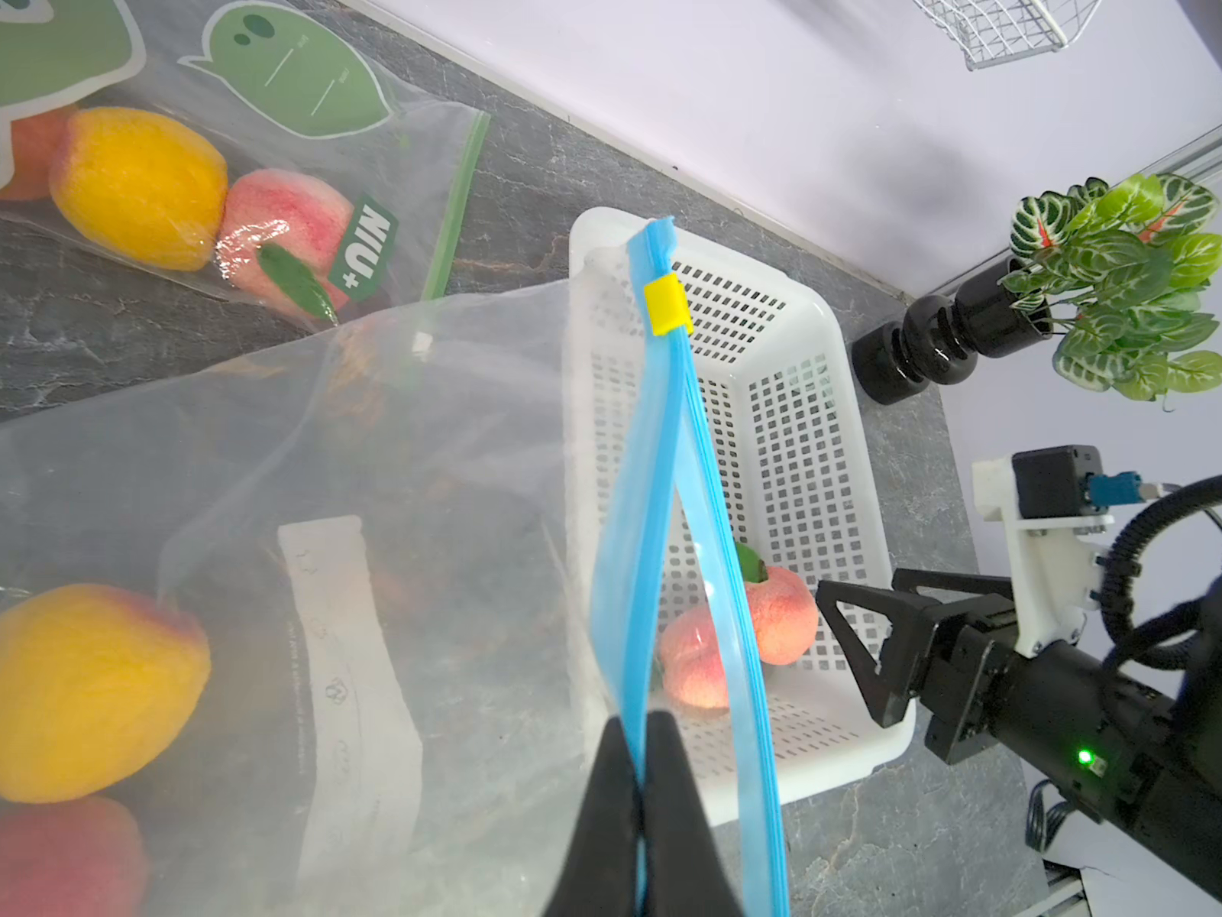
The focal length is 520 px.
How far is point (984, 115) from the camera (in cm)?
56.0
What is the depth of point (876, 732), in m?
0.35
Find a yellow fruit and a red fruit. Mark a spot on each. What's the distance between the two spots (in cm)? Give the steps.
Yellow fruit: at (138, 176), depth ≈ 24.7 cm
Red fruit: at (36, 135), depth ≈ 23.4 cm
Difference across the image ≈ 3.6 cm
Depth difference = 24.7 - 23.4 = 1.3 cm
Total distance = √(difference across the image² + depth difference²) = √(3.6² + 1.3²) = 3.8 cm
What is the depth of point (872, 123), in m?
0.56
